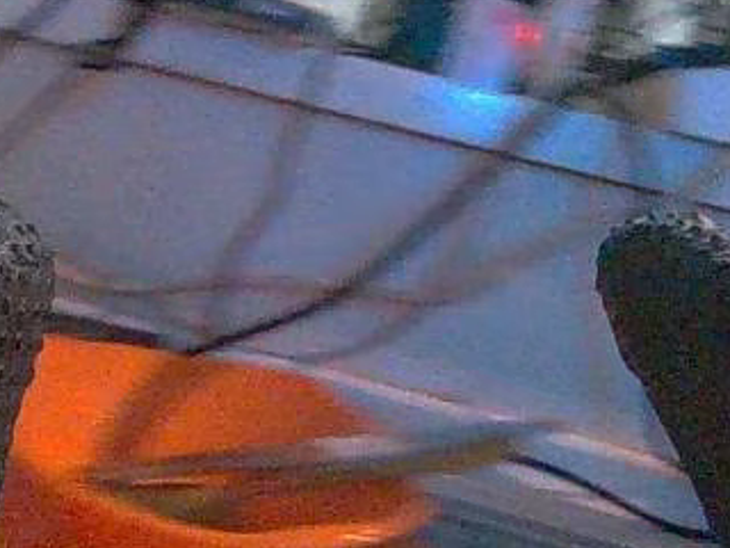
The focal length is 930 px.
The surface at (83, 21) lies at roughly fifty-four centimetres from the camera.
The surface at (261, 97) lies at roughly fifty-five centimetres from the camera.
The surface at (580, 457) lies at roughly sixty centimetres from the camera.
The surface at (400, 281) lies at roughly fifty-seven centimetres from the camera.
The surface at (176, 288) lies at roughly fifty-seven centimetres from the camera.
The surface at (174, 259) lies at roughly fifty-seven centimetres from the camera.
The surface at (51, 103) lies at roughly fifty-six centimetres from the camera.
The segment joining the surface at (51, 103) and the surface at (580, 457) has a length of forty centimetres.
